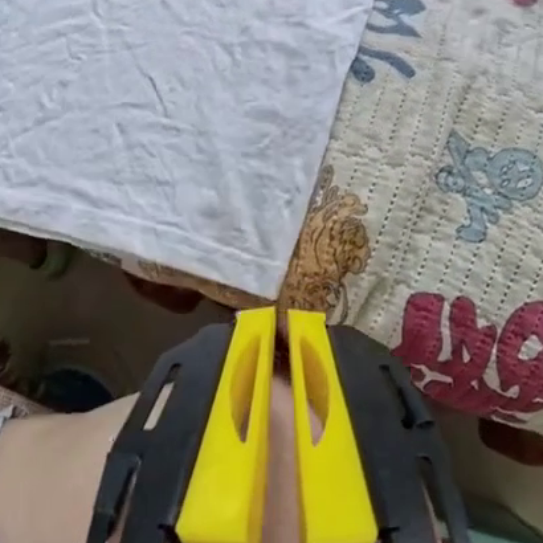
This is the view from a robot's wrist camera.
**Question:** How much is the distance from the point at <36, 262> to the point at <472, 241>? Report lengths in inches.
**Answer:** Approximately 40.2 inches.

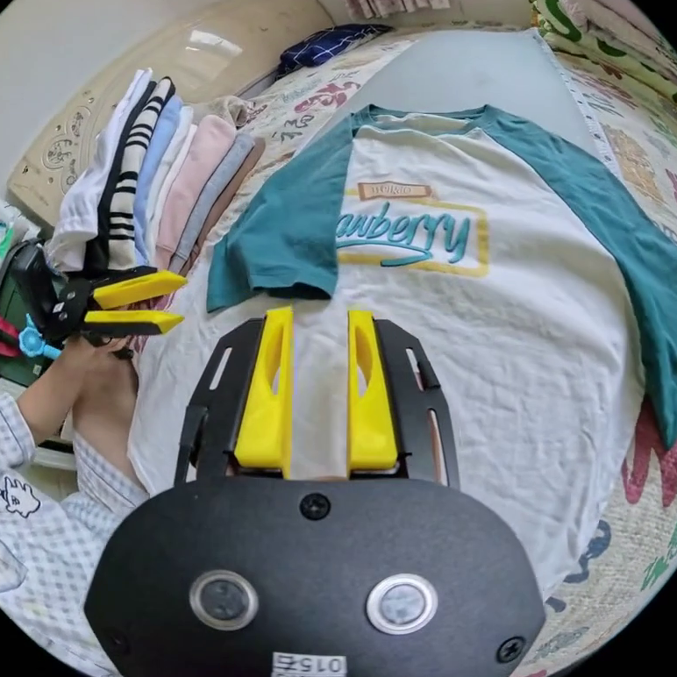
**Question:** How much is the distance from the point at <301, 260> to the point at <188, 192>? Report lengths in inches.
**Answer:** Approximately 14.2 inches.

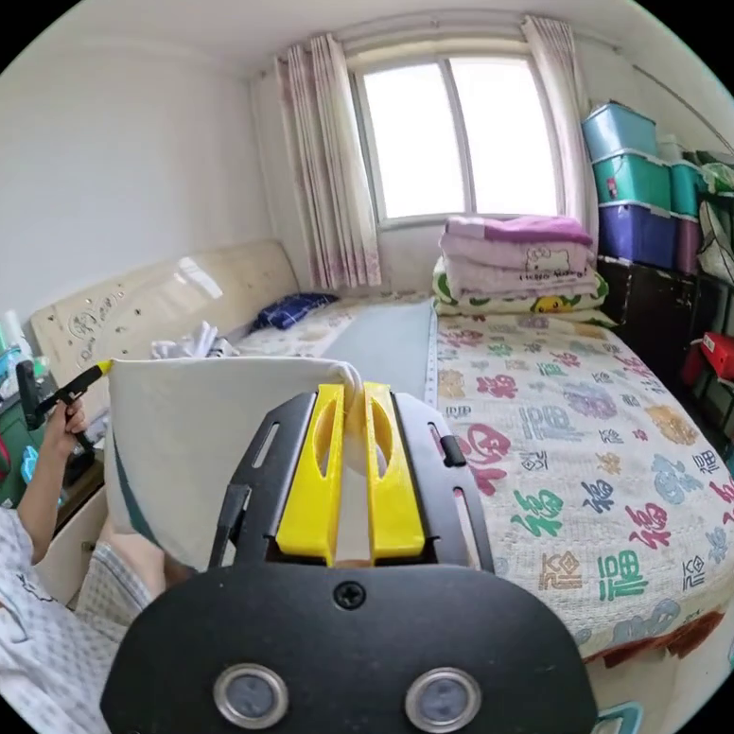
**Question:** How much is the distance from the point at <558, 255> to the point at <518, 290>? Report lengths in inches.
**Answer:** Approximately 13.0 inches.

